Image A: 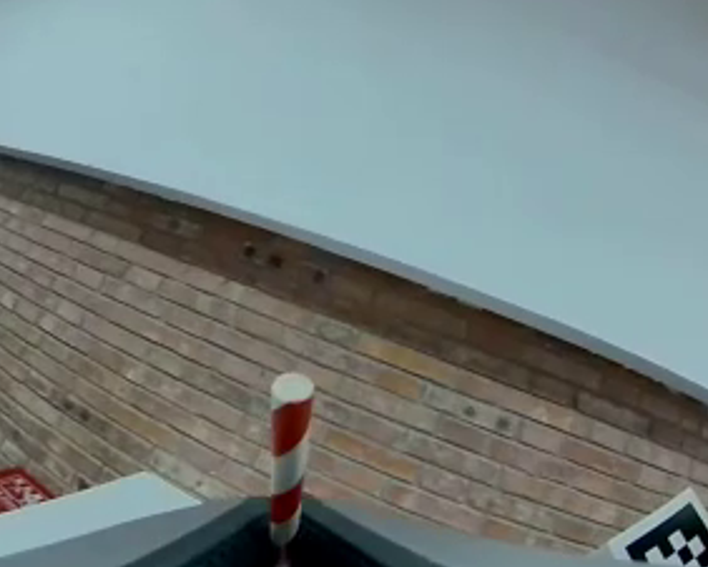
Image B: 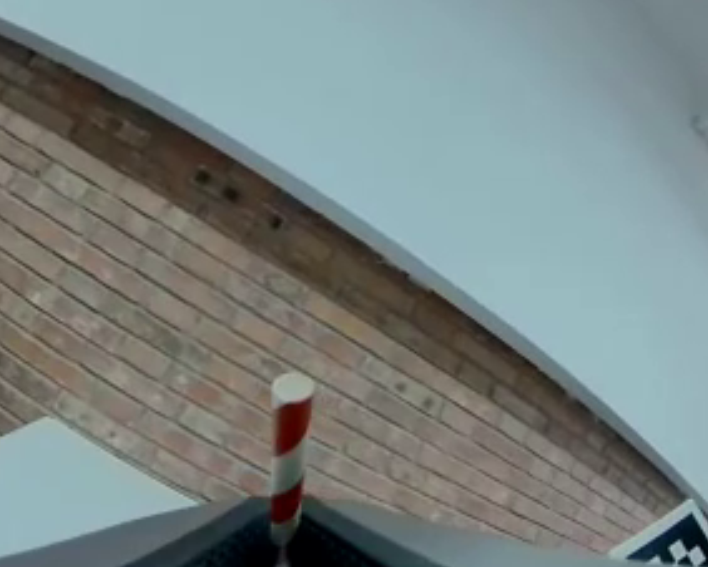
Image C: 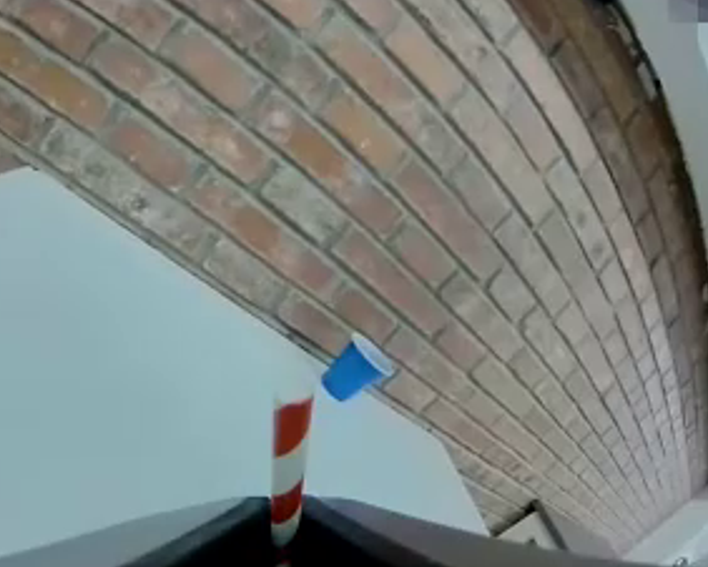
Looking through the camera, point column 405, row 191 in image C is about 516 mm away.
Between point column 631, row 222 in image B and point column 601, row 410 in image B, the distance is 574 mm.
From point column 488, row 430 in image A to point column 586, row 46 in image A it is 1151 mm.
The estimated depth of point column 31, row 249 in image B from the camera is 656 mm.
